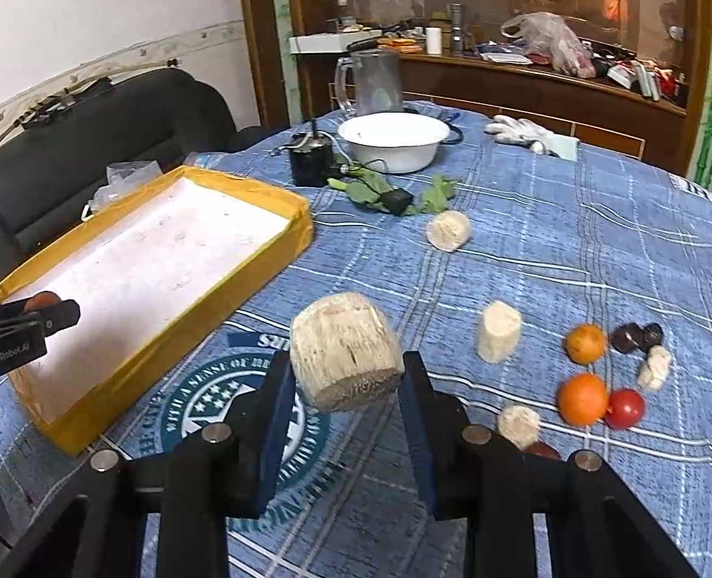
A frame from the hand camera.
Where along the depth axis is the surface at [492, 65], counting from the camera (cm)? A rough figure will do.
It's roughly 78 cm from the lens.

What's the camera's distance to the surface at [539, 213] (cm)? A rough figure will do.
It's roughly 40 cm from the lens.

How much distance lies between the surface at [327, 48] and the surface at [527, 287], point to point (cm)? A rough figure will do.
I get 102 cm.

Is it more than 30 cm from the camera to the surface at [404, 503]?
no

